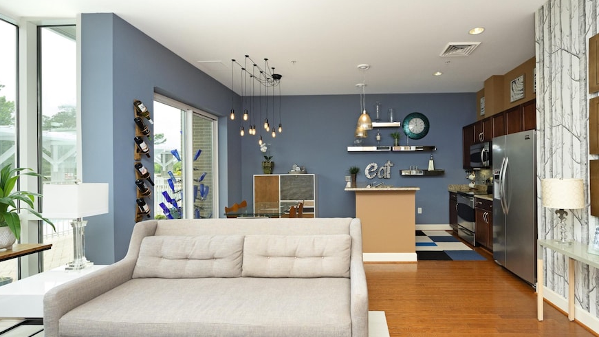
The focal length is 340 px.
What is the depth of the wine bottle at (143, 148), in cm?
377.9
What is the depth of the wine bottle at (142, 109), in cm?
370.9
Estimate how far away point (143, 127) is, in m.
3.77
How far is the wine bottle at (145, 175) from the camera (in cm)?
375.0
